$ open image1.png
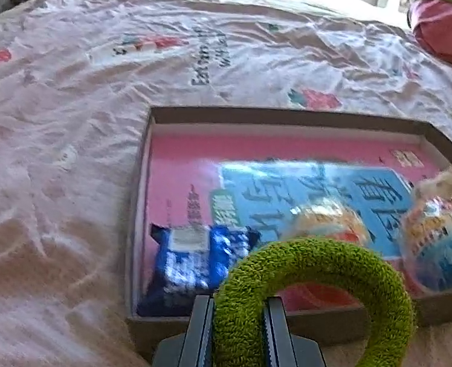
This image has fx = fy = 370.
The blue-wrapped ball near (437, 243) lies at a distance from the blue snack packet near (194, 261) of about 14 cm.
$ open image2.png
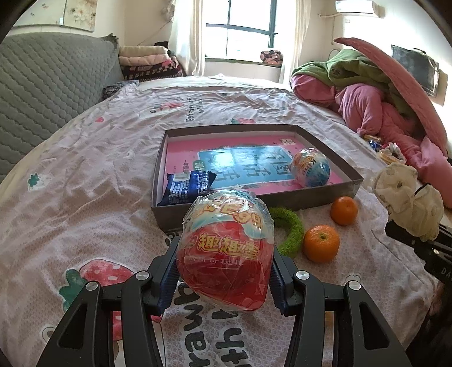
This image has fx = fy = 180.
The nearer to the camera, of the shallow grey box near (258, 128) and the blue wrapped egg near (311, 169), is the blue wrapped egg.
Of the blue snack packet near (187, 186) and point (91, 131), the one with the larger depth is point (91, 131).
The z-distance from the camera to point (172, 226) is 19 cm.
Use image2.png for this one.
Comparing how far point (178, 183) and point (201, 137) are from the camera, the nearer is point (178, 183).
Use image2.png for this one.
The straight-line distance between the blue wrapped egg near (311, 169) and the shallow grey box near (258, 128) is 20 cm.
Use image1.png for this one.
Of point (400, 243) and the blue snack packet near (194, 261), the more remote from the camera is point (400, 243).
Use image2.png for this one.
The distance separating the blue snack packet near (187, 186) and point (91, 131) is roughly 42 cm.
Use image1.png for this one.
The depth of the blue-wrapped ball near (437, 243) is 19 cm.
